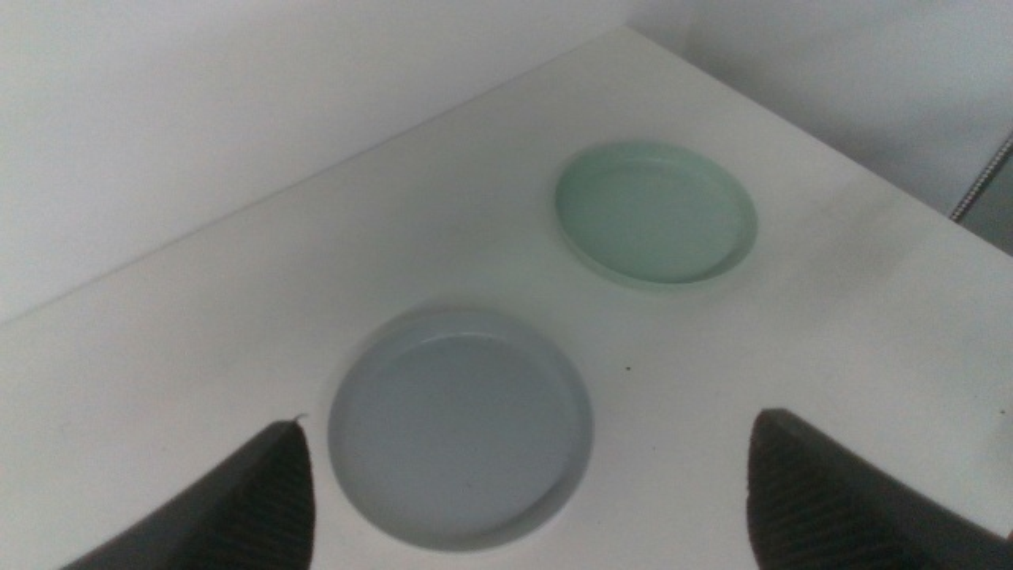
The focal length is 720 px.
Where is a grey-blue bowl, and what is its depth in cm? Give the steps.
Pixel: (461, 428)
Endpoints: (383, 530), (537, 333)
Size in the image = √((537 - 383)² + (530 - 333)²) = 250 px
Actual size ≈ 19.5 cm
Distance from the camera = focal length · actual size / size in the image = 720 · 19.5 / 250 = 56.2 cm
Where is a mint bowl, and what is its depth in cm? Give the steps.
Pixel: (657, 214)
Endpoints: (557, 183), (753, 241)
Size in the image = √((753 - 557)² + (241 - 183)²) = 204 px
Actual size ≈ 19.2 cm
Distance from the camera = focal length · actual size / size in the image = 720 · 19.2 / 204 = 67.8 cm
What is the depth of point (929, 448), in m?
0.538
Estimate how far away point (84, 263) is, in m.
0.600
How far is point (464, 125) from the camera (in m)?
0.788
